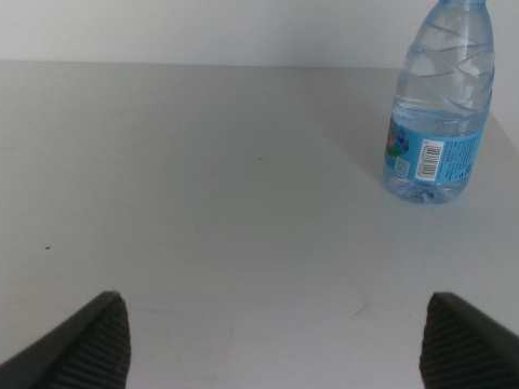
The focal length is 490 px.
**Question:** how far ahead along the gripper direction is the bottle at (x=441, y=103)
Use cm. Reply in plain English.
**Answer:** Ignoring sideways offset, the bottle at (x=441, y=103) is ahead of the fingertips along the tool axis by 23.3 cm.

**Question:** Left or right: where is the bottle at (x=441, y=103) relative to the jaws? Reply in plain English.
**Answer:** For alignment with the bottle at (x=441, y=103), the direction of travel is right.

